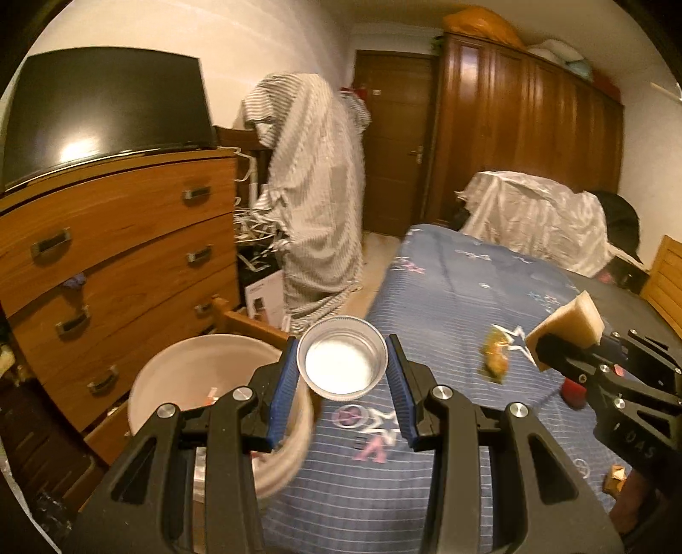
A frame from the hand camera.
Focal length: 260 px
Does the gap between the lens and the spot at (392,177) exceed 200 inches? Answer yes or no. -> no
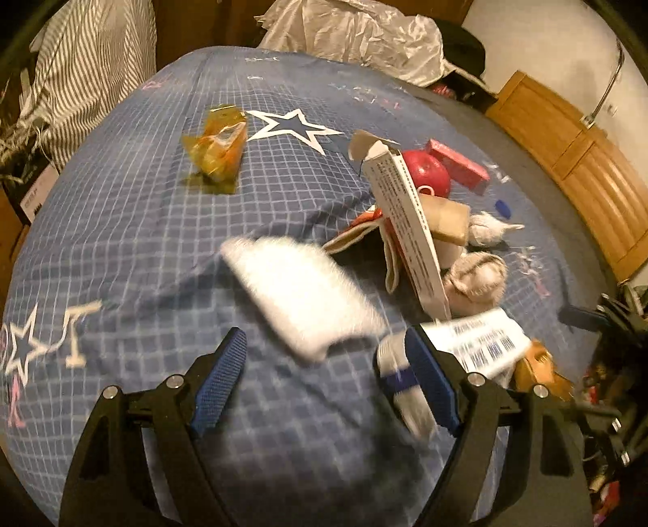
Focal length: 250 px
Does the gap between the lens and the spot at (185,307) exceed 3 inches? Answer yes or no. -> yes
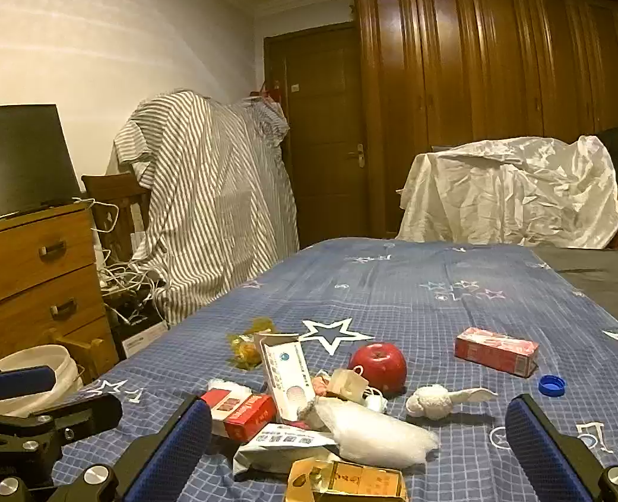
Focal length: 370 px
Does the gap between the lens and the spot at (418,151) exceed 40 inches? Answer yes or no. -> yes
